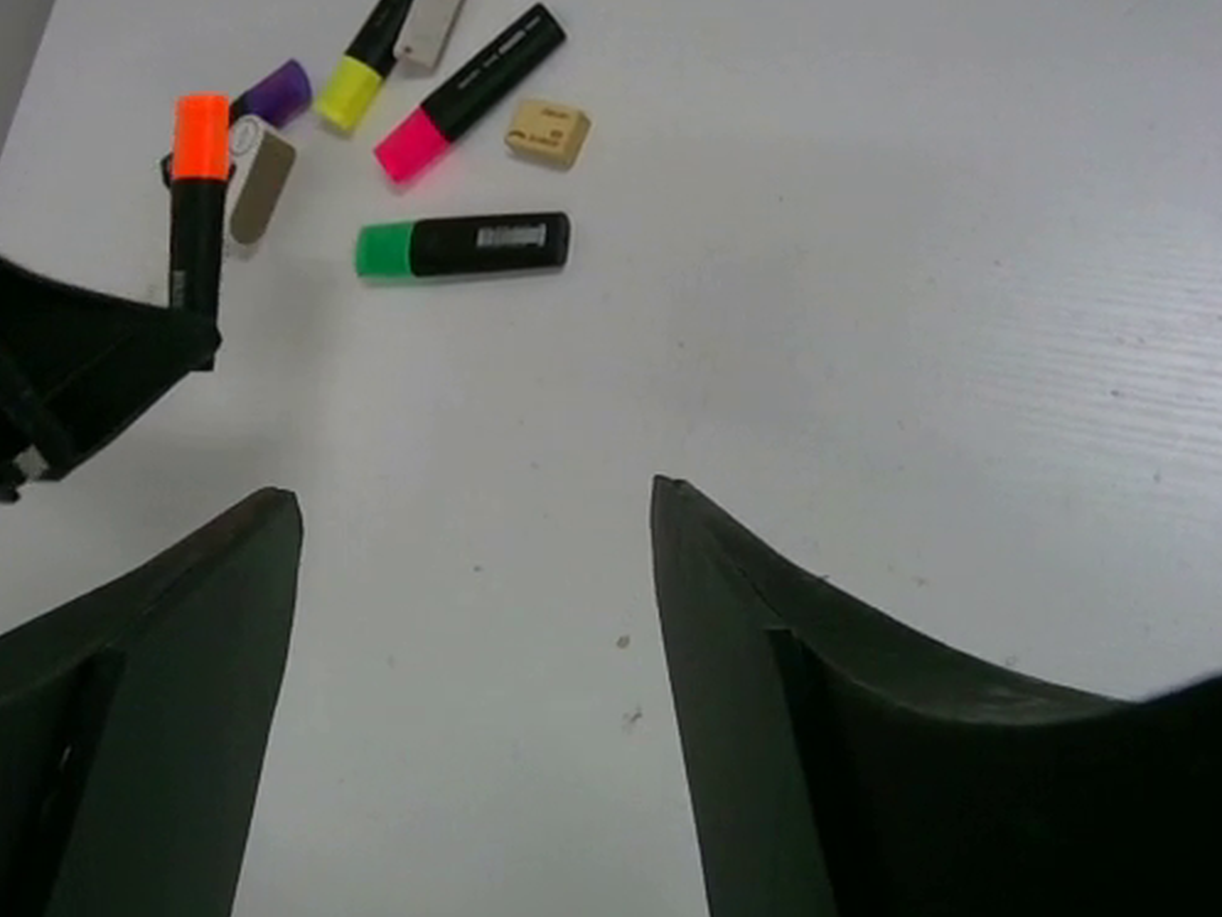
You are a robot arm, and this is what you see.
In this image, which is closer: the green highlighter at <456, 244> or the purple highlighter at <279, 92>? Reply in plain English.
When the green highlighter at <456, 244> and the purple highlighter at <279, 92> are compared by distance to the camera, the closer is the green highlighter.
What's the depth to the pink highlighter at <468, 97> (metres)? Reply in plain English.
Relative to the camera, the pink highlighter at <468, 97> sits at a depth of 0.45 m.
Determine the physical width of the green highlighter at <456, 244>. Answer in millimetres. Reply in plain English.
Edge to edge, the green highlighter at <456, 244> spans 27 mm.
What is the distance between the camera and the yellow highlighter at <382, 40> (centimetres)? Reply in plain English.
From where the picture was taken, the yellow highlighter at <382, 40> is about 48 cm away.
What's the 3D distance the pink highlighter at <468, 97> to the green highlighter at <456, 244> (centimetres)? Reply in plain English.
Taking depth into account, the pink highlighter at <468, 97> and the green highlighter at <456, 244> are 7 cm apart.
